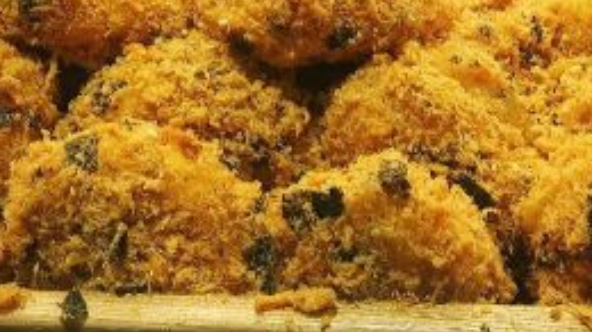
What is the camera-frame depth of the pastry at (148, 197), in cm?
37.5
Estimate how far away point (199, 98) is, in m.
0.373
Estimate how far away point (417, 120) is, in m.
0.361
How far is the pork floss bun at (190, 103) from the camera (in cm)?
40.3
